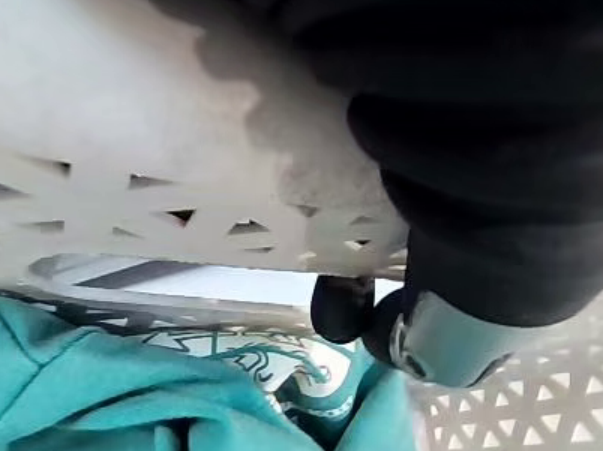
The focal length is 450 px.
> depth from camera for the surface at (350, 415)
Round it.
0.17 metres
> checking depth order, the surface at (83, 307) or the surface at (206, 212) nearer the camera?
the surface at (206, 212)
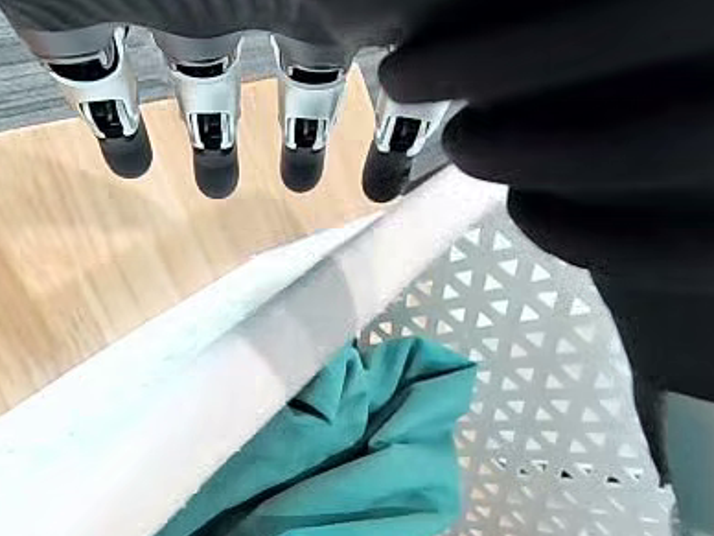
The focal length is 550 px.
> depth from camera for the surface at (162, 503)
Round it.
0.07 metres
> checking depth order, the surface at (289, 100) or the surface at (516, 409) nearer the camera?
the surface at (289, 100)
